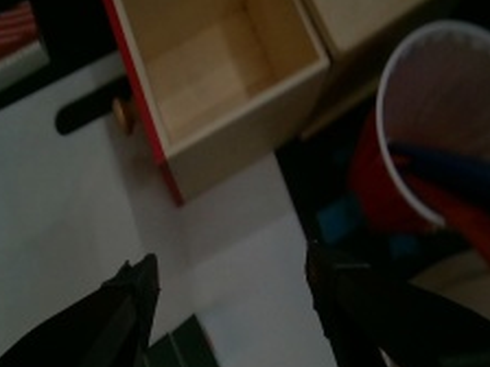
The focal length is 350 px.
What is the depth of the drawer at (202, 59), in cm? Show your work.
True size ≈ 12.5 cm
Edge pixels: (134, 90), (308, 13)
Size in the image = √((308 − 134)² + (90 − 13)²) = 190 px
Depth = focal length × true size / size in the image = 350 × 12.5 / 190 = 23.0 cm
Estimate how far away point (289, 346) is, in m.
0.279
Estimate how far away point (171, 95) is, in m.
0.319
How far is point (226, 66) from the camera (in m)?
0.325
